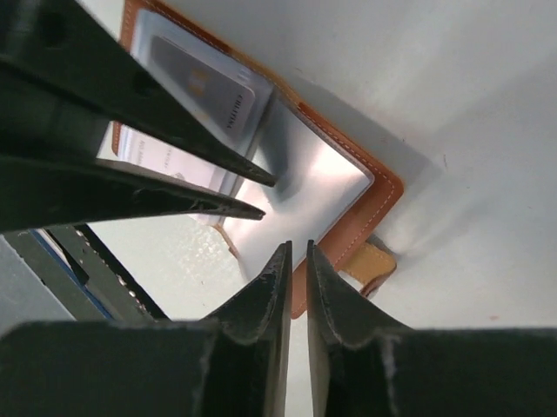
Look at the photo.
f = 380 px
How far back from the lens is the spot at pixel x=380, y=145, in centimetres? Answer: That's 15.9 centimetres.
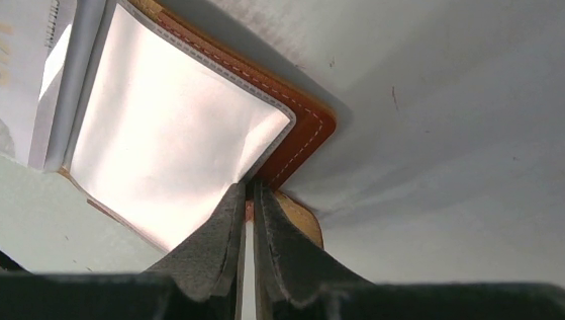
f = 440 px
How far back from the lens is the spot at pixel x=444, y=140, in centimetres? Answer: That's 12.3 centimetres.
